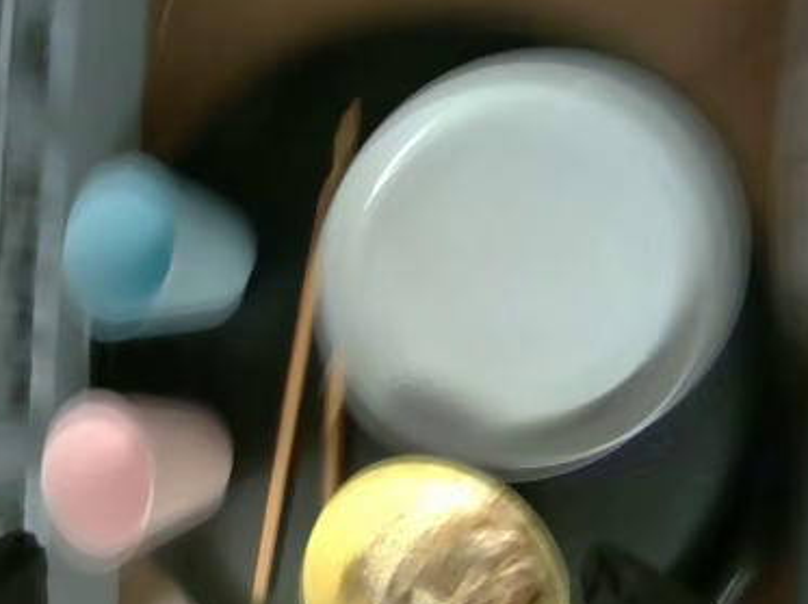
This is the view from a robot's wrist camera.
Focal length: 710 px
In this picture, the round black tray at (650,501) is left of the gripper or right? Right.
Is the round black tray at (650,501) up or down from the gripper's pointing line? Down.
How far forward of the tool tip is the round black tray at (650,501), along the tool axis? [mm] 173 millimetres.
